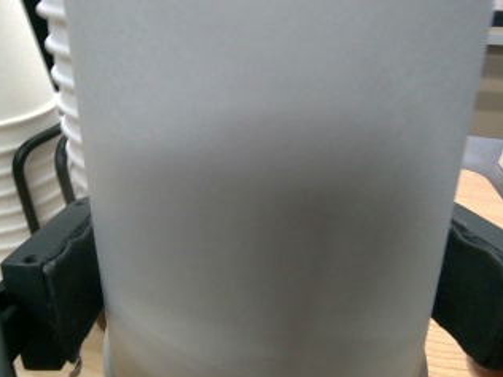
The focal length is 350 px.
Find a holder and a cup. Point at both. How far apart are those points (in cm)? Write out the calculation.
Holder: pixel (21, 177), depth: about 19.9 cm
Cup: pixel (276, 182), depth: about 4.3 cm
Difference in the image plane: about 12.6 cm
Depth difference = 19.9 - 4.3 = 15.6 cm
Total distance = sqrt(difference in the image plane^2 + depth difference^2) = sqrt(12.6^2 + 15.6^2) = 20.1 cm
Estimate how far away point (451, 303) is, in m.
0.07
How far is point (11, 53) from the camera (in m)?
0.19
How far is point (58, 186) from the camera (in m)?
0.23
